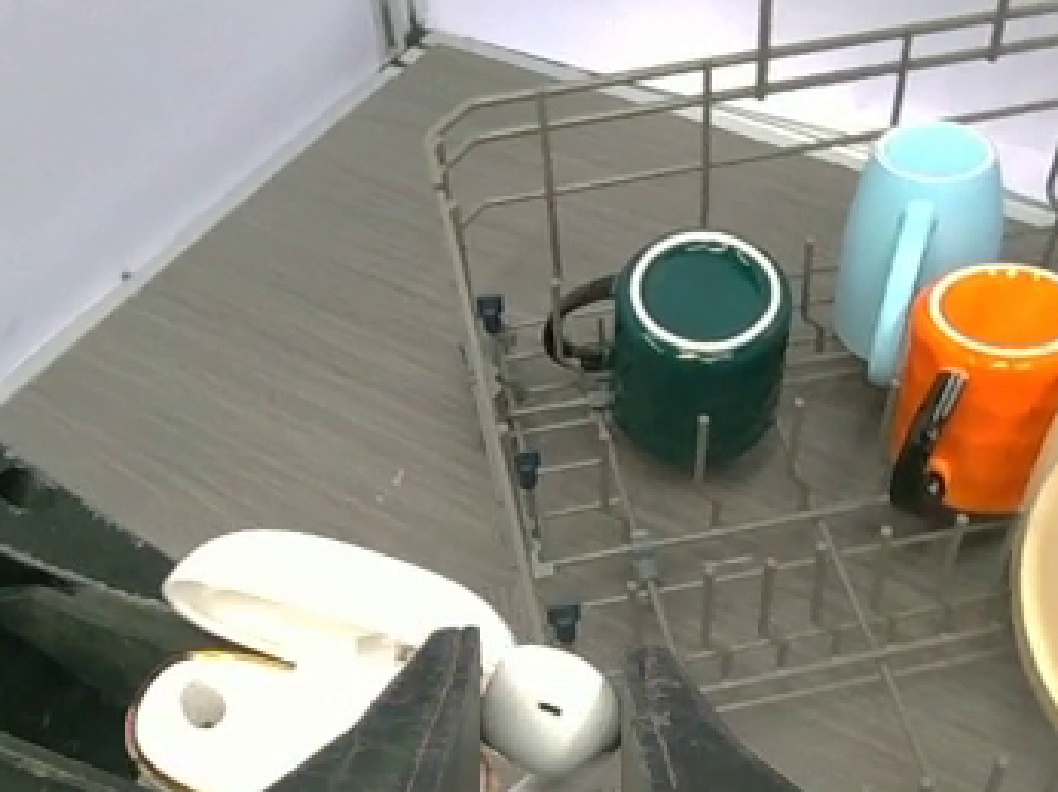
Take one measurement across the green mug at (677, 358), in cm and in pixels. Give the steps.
Physical span ≈ 10.9 cm
Edge pixels: (611, 417), (779, 269)
Apparent span = √((779 - 611)² + (417 - 269)²) = 224 px
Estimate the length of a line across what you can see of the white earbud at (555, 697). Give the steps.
Physical span ≈ 1.5 cm
Edge pixels: (531, 772), (571, 653)
Apparent span = √((571 - 531)² + (772 - 653)²) = 126 px
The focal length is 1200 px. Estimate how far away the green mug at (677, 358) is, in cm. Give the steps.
Distance from the camera = focal length × physical span / apparent span = 1200 × 10.9 / 224 = 58.4 cm
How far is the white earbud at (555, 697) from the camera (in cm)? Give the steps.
Distance from the camera = focal length × physical span / apparent span = 1200 × 1.5 / 126 = 14.3 cm
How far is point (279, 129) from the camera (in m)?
0.910
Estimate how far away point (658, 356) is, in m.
0.542
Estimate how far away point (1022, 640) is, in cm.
49.2
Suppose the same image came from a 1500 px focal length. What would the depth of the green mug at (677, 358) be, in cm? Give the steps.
Distance from the camera = focal length × physical span / apparent span = 1500 × 10.9 / 224 = 73.0 cm
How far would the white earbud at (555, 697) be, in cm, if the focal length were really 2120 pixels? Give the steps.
Distance from the camera = focal length × physical span / apparent span = 2120 × 1.5 / 126 = 25.2 cm
